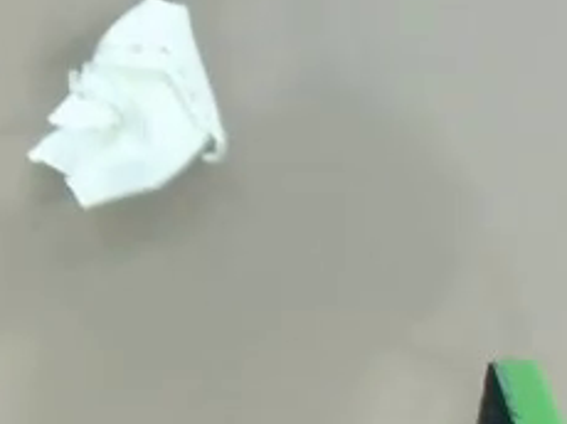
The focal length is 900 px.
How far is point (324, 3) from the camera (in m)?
0.274
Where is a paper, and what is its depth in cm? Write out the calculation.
Position in the image: (134, 124)
Edge pixels: (49, 125), (205, 77)
Size in pixels = sqrt((205 - 49)**2 + (125 - 77)**2) = 163 px
Actual size ~ 4.9 cm
Distance from the camera = focal length * actual size / size in pixels = 900 * 4.9 / 163 = 27.1 cm
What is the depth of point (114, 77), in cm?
26.9
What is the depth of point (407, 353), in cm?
27.9
